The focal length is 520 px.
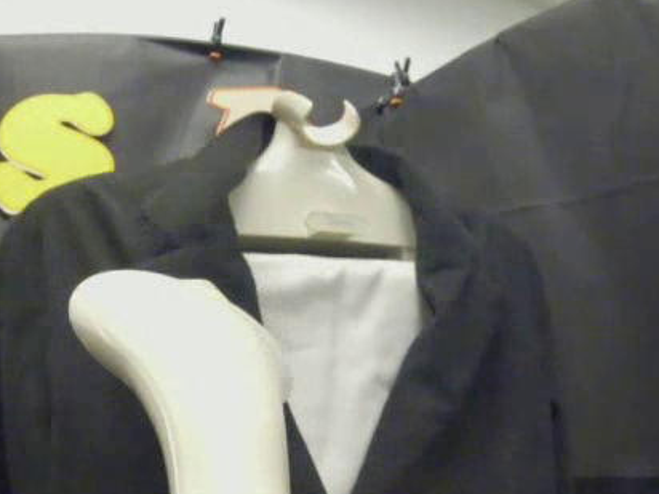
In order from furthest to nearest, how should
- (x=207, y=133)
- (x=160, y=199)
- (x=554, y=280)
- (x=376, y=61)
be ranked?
(x=376, y=61)
(x=207, y=133)
(x=554, y=280)
(x=160, y=199)

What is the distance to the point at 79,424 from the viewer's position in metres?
0.21

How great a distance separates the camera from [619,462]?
0.47m

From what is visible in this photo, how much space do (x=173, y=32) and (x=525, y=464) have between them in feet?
2.94

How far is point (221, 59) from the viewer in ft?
2.80

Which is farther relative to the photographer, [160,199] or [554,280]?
[554,280]

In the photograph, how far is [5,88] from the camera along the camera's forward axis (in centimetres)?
62.7

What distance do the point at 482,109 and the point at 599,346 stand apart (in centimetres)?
44.9

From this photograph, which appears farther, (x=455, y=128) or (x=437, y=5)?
(x=437, y=5)

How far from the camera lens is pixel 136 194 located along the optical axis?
11.12 inches

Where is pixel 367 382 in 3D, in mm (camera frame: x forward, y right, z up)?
(280, 22, -86)

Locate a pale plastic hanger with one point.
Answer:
[319,195]

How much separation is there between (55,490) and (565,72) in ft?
2.58

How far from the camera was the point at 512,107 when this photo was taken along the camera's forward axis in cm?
72.7

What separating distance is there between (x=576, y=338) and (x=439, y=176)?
386 millimetres

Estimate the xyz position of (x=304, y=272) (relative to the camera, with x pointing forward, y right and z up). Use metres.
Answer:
(0.293, -0.014, -0.017)

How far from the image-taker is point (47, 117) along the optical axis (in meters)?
0.65

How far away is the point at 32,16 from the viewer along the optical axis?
704mm
